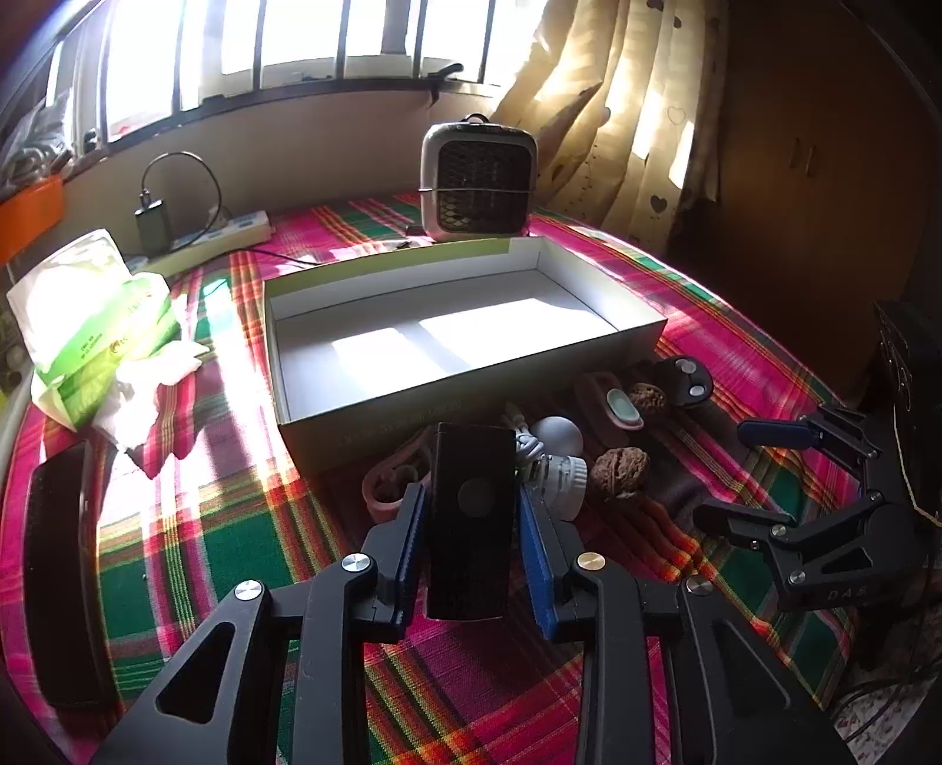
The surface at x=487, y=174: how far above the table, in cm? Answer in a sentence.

Its height is 8.1 centimetres.

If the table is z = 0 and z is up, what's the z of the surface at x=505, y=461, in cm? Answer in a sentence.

It's 4.4 centimetres up.

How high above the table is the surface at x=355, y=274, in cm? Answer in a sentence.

It's 2.4 centimetres up.

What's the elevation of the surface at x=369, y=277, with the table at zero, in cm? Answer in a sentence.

Its height is 1.9 centimetres.

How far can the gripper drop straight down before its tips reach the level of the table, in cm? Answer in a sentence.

I'd estimate 2.1 centimetres.

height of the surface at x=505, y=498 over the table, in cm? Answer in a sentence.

Its height is 4.0 centimetres.

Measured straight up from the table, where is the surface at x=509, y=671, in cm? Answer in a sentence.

It's 0.0 centimetres up.

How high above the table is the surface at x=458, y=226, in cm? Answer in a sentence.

It's 2.5 centimetres up.

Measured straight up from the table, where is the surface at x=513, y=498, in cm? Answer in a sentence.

It's 3.9 centimetres up.

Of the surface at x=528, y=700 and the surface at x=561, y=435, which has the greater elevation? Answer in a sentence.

It's the surface at x=561, y=435.

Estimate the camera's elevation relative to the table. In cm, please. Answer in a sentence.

It's 13.8 centimetres up.

